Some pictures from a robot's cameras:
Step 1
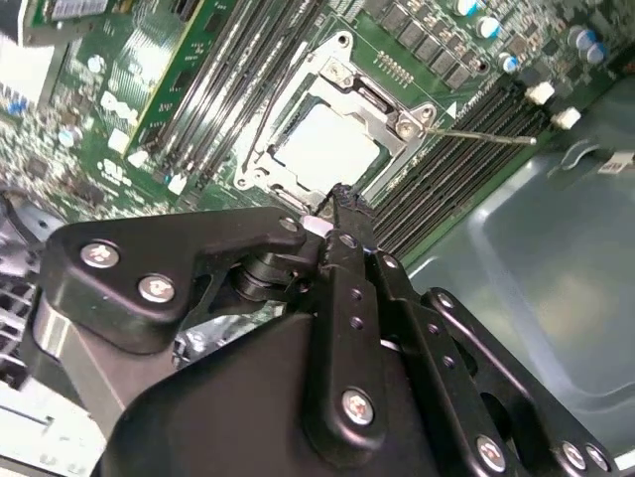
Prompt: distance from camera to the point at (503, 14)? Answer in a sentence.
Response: The camera sees the point at (503, 14) at a depth of 178 mm.

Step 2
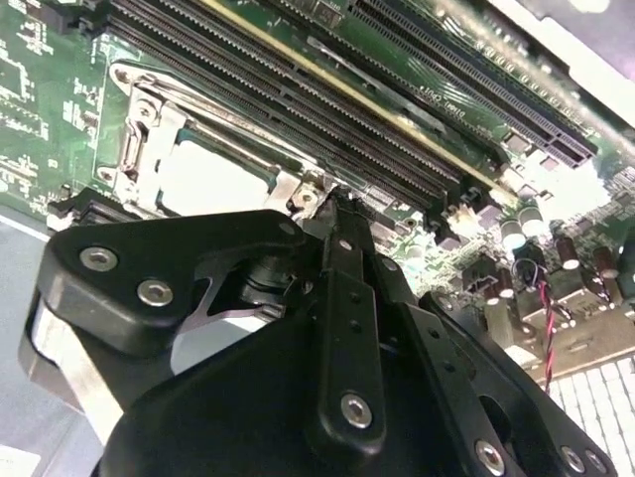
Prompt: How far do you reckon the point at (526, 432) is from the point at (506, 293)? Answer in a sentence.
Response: The point at (526, 432) and the point at (506, 293) sit about 97 mm from each other.

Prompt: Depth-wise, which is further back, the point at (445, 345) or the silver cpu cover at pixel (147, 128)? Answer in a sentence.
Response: In this photo, of the point at (445, 345) and the silver cpu cover at pixel (147, 128), the more distant one is the silver cpu cover at pixel (147, 128).

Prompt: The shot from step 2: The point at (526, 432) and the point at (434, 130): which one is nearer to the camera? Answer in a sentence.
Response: Between the point at (526, 432) and the point at (434, 130), the one that comes first in depth is the point at (526, 432).

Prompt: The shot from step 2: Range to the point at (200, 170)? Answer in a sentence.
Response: The depth of the point at (200, 170) is 159 mm.

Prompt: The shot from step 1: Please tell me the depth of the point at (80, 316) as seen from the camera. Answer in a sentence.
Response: From where the picture was taken, the point at (80, 316) is about 65 mm away.

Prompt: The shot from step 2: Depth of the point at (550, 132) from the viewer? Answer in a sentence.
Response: The range from the camera to the point at (550, 132) is 119 mm.

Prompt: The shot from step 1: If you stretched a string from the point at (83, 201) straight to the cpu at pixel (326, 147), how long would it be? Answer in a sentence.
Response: Between the point at (83, 201) and the cpu at pixel (326, 147), the distance is 156 mm.

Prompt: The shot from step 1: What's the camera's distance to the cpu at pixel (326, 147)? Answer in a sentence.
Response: The scene depth at the cpu at pixel (326, 147) is 209 mm.

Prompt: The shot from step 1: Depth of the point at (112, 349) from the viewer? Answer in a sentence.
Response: The camera is separated from the point at (112, 349) by 66 mm.

